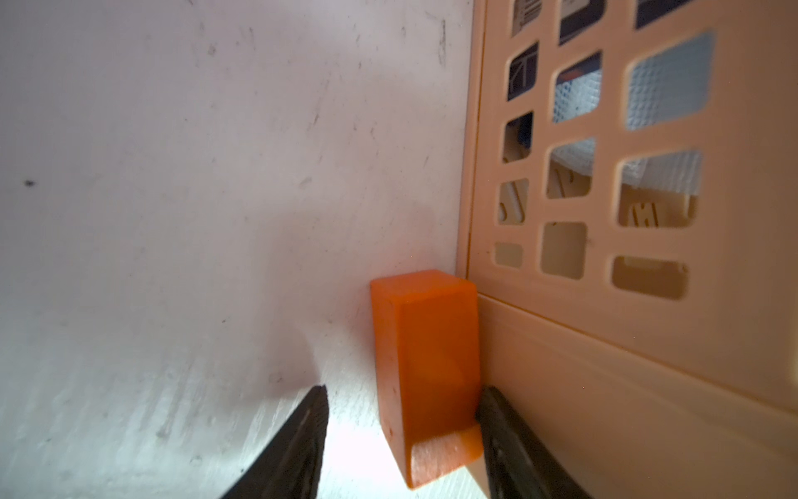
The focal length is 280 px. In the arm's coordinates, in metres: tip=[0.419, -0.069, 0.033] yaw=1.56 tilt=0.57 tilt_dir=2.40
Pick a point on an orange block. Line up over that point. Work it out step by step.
Orange block: pixel (428, 345)
Spot straight below the gripper: (400, 403)
Offset right in the image ≈ 0.007 m
Offset up in the image ≈ 0.021 m
Image right, in the arm's axes = (cos(yaw), sin(yaw)) = (cos(1.56), sin(1.56)) = (0.011, 1.000)
Image up, in the arm's axes = (-sin(yaw), cos(yaw)) = (-1.000, 0.011)
Move = offset right · image right + offset up · image up = 0.007 · (0.011, 1.000) + 0.021 · (-1.000, 0.011) = (-0.021, 0.007) m
Goal = tip + move = (0.419, -0.069) + (-0.021, 0.007) = (0.398, -0.062) m
Length of the move = √((-0.021)² + 0.007²) = 0.022 m
Already lined up (within 0.02 m)? 0.022 ≥ 0.02, so no
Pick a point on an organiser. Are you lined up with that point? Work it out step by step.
Organiser: pixel (604, 367)
Spot straight below the gripper: (400, 403)
Offset right in the image ≈ 0.032 m
Offset up in the image ≈ 0.026 m
Image right, in the arm's axes = (cos(yaw), sin(yaw)) = (cos(1.56), sin(1.56)) = (0.011, 1.000)
Image up, in the arm's axes = (-sin(yaw), cos(yaw)) = (-1.000, 0.011)
Move = offset right · image right + offset up · image up = 0.032 · (0.011, 1.000) + 0.026 · (-1.000, 0.011) = (-0.026, 0.032) m
Goal = tip + move = (0.419, -0.069) + (-0.026, 0.032) = (0.393, -0.037) m
Length of the move = √((-0.026)² + 0.032²) = 0.041 m
Lined up (within 0.02 m)? 0.041 ≥ 0.02, so no
